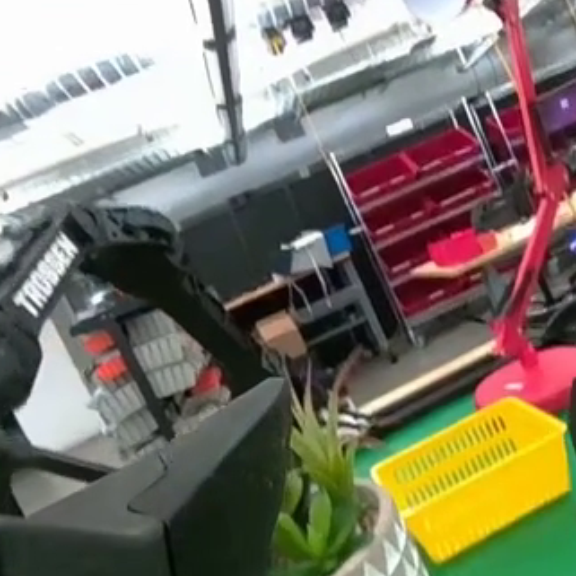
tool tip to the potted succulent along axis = 115 mm
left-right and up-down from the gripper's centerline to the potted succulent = left 22 mm, down 159 mm
